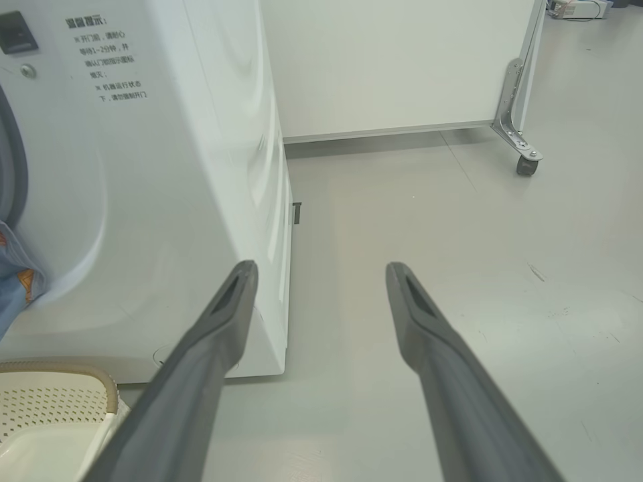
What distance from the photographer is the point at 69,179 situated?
246 mm

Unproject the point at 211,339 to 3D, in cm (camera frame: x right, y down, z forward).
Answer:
(-2.7, 2.4, 8.0)

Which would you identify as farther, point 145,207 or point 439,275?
point 439,275

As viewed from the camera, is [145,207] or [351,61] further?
[351,61]

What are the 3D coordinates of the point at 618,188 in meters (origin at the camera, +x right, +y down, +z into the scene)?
(0.709, -0.126, 0.795)

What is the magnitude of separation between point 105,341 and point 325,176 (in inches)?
26.07

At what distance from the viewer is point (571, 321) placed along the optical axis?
0.552m

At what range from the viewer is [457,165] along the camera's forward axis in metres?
0.905

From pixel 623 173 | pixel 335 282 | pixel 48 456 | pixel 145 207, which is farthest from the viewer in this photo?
pixel 623 173

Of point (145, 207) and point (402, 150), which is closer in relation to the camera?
point (145, 207)

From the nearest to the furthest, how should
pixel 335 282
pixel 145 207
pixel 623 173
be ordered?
pixel 145 207 < pixel 335 282 < pixel 623 173

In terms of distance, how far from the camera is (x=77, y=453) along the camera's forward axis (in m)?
0.414

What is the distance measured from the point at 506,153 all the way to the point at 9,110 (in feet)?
3.411

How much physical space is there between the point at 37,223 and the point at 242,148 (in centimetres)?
20.1

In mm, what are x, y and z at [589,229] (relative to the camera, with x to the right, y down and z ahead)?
(560, -24, 703)

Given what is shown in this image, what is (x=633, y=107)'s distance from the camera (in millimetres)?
1097

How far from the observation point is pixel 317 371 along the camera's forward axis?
0.509 metres

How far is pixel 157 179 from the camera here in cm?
23.5

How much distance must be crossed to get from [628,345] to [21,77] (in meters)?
0.792

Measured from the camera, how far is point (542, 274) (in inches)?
24.63

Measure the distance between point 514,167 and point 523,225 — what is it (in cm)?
24.0

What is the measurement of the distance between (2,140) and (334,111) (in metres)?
0.726

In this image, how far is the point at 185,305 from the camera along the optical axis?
344mm
